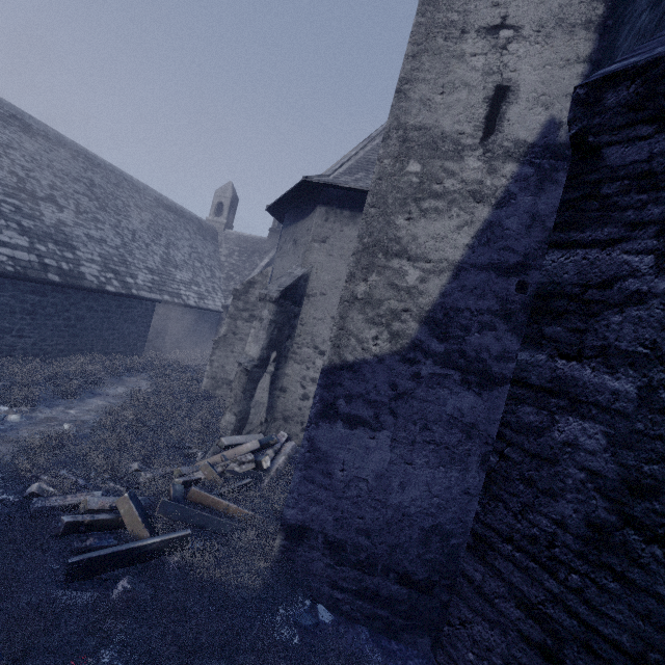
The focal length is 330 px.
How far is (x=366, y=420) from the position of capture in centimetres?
453

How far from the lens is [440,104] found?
14.9 ft

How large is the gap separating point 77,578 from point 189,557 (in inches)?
46.5

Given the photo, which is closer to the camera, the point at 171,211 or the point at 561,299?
the point at 561,299

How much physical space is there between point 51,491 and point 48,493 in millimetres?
64

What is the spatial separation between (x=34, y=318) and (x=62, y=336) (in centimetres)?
113

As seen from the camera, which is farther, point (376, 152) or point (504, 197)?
point (376, 152)

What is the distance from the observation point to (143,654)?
3.27 metres

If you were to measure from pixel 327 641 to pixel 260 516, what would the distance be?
2.27 meters

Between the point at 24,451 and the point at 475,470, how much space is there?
7414mm

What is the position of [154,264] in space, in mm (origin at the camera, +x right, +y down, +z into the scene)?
(-8600, -3285, 16047)

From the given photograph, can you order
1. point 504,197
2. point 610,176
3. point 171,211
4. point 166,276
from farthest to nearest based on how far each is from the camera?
point 171,211, point 166,276, point 504,197, point 610,176

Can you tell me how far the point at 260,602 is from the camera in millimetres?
3961

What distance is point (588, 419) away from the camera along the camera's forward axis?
1168 millimetres

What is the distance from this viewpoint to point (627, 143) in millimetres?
1271

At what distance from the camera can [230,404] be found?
8.58 meters

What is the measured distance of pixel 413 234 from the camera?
4.54 m

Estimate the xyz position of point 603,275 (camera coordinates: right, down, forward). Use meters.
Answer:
(1.00, -0.21, 1.23)

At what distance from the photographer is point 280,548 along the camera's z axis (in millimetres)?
4691

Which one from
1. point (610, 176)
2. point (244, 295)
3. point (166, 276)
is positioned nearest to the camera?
point (610, 176)

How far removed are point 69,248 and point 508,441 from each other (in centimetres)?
1478

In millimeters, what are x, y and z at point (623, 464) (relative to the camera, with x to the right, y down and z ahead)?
(938, 426, 1070)

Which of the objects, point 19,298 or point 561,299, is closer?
point 561,299
